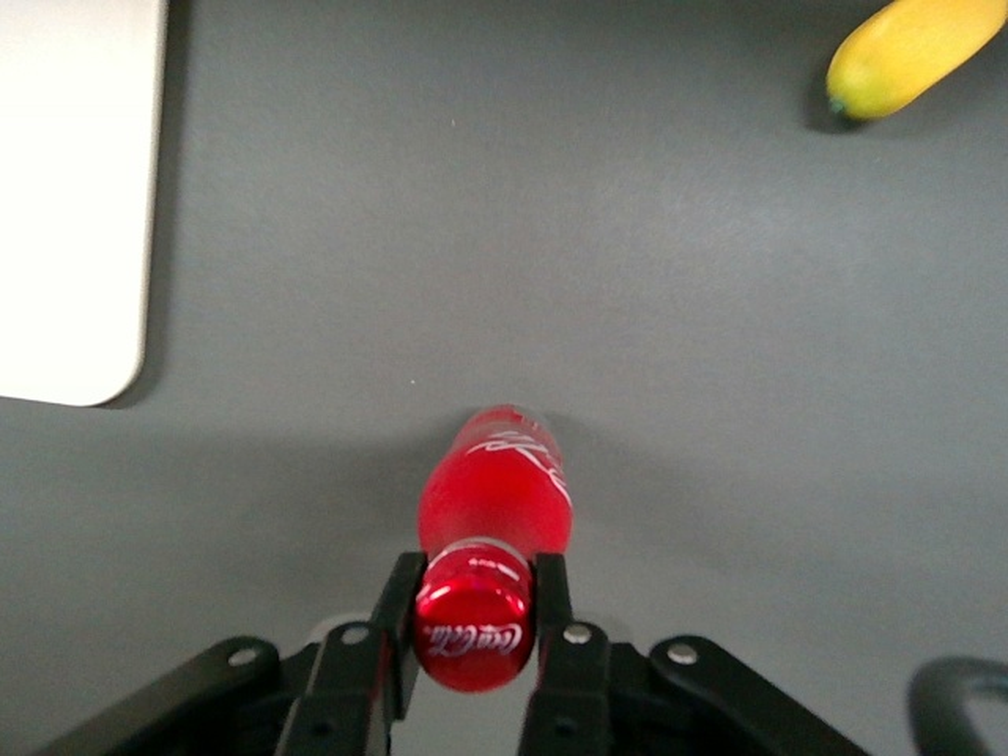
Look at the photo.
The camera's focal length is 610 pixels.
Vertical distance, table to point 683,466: 0.0 centimetres
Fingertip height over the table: 19.0 centimetres
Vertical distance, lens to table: 33.9 centimetres
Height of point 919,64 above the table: 4.4 centimetres
